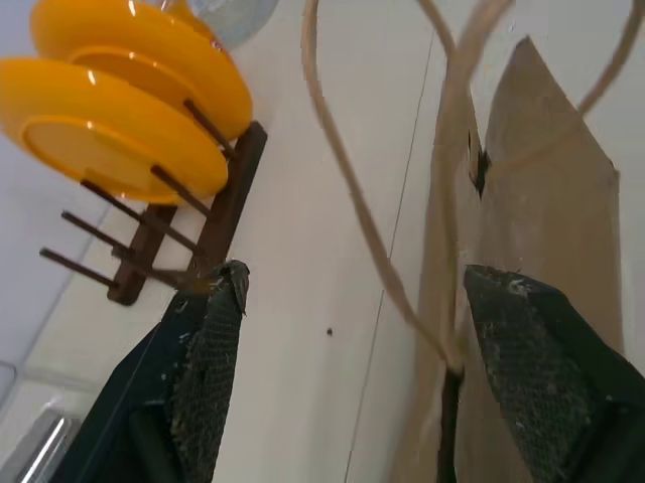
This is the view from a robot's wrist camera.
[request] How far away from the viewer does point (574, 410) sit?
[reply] Roughly 6.2 centimetres.
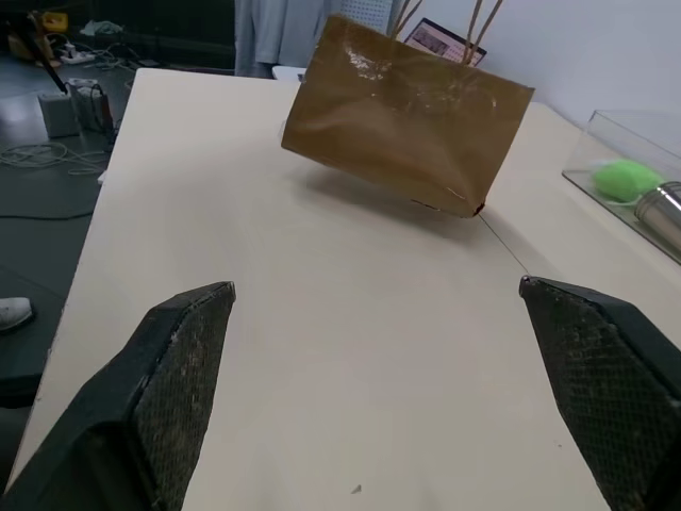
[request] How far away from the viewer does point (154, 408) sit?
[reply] Roughly 6.2 centimetres.
